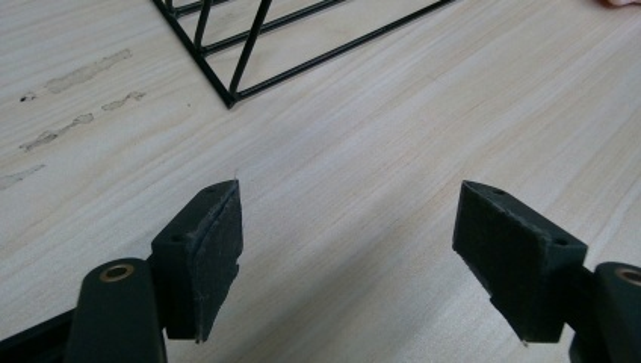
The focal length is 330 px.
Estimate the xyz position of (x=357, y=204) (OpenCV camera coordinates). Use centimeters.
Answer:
(1.6, 1.0, 14.4)

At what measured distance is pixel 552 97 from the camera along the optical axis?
0.602ft

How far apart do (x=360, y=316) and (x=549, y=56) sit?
19.1 cm

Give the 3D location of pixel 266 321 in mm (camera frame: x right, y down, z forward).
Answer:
(-20, 52, 122)

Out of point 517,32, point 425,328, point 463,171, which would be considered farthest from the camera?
point 517,32

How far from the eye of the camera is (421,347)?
0.408 feet

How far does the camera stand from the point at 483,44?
19.4cm

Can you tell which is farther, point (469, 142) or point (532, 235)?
point (469, 142)

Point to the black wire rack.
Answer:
[247,50]

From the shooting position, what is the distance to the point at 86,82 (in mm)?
152

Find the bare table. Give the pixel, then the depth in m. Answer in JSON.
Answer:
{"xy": [363, 152], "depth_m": 0.155}

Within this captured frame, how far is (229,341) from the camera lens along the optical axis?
0.386 ft

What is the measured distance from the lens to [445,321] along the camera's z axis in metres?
0.129

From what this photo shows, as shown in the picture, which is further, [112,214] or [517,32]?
[517,32]

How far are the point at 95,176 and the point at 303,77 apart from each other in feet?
0.341

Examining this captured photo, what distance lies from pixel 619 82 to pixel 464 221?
0.186 m

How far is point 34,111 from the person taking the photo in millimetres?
143

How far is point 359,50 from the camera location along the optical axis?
0.181 metres
